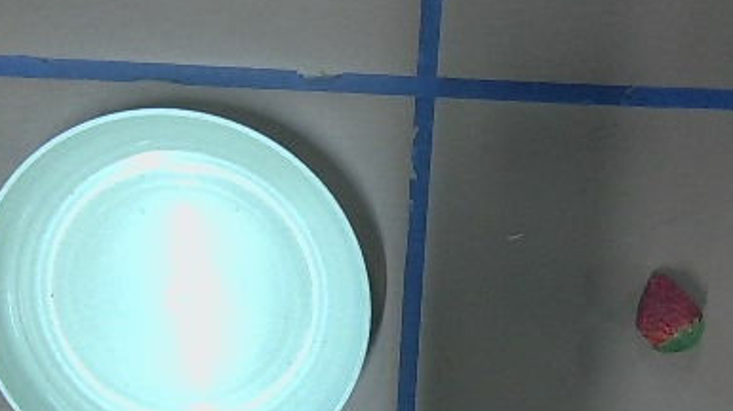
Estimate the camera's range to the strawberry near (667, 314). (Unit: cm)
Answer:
44.0 cm
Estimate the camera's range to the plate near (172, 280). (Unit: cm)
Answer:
45.7 cm
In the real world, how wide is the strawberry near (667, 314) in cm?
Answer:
3.5 cm
